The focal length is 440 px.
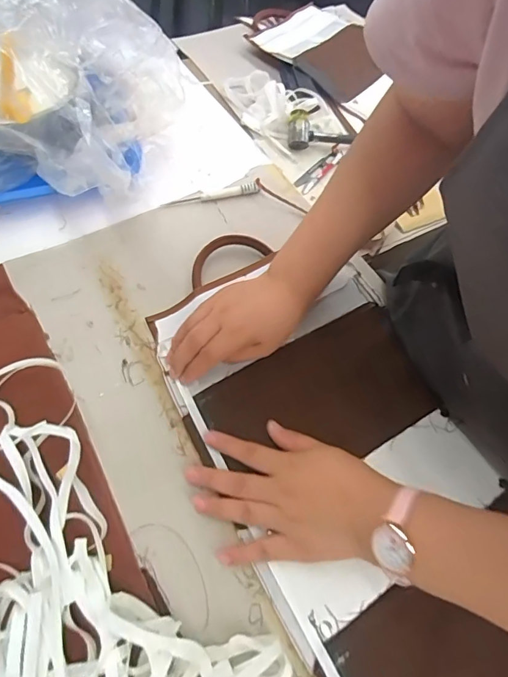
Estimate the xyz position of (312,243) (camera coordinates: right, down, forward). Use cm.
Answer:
(5.5, -9.3, 41.8)

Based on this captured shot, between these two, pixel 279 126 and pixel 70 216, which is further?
pixel 279 126

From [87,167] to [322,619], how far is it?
1.518 ft

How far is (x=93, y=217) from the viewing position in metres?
0.500

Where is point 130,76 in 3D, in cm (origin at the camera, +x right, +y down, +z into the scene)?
(-13.9, -29.8, 45.1)

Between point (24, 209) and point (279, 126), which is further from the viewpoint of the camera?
point (279, 126)

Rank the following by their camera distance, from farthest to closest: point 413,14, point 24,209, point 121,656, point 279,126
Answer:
point 279,126, point 24,209, point 121,656, point 413,14

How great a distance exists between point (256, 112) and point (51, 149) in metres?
0.357

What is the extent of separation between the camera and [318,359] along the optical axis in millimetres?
463

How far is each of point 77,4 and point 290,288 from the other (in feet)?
1.450

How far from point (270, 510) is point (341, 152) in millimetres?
489

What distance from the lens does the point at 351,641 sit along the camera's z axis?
377 mm

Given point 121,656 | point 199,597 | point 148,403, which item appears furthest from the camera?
point 148,403

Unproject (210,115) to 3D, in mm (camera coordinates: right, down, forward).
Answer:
(-64, -333, 608)

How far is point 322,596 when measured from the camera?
39.1 centimetres

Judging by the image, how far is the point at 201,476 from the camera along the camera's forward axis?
40.3 centimetres

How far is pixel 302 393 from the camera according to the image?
17.69 inches

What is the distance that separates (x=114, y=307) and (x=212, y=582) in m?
0.265

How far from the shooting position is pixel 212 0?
1581 millimetres

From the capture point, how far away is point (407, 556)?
0.329 metres

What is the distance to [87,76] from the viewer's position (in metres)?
0.409

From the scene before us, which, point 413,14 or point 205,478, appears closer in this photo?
point 413,14

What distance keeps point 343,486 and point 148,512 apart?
0.537 feet
